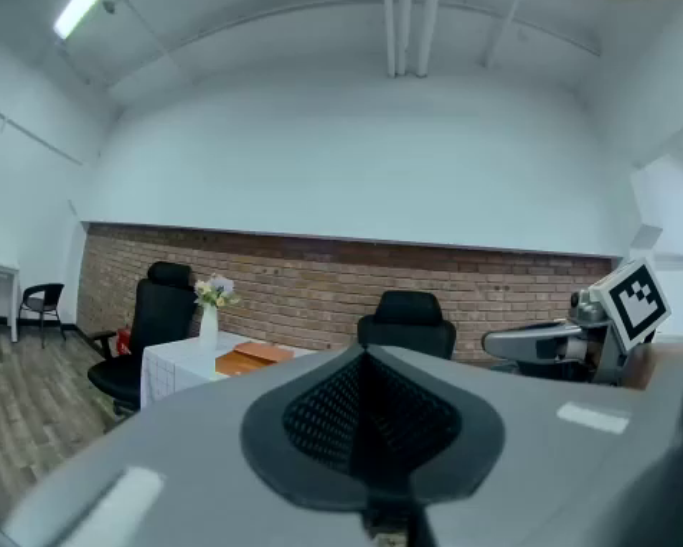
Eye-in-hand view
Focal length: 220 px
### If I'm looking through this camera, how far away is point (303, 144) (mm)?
1292mm

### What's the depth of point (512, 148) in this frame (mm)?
1055mm

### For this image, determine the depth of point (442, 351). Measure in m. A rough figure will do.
1.04m

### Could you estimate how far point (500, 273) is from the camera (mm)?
1152mm

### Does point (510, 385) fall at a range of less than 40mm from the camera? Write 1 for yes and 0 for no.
0

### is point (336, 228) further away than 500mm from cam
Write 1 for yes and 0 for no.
1

